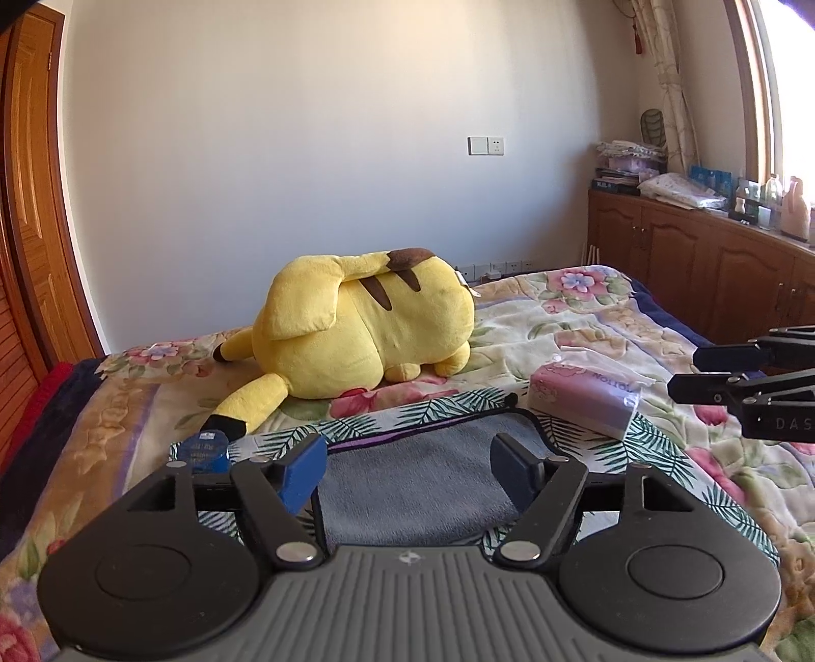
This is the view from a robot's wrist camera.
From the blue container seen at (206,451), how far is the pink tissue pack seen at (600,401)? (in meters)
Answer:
about 0.489 m
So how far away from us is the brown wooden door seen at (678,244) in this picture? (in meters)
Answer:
about 1.197 m
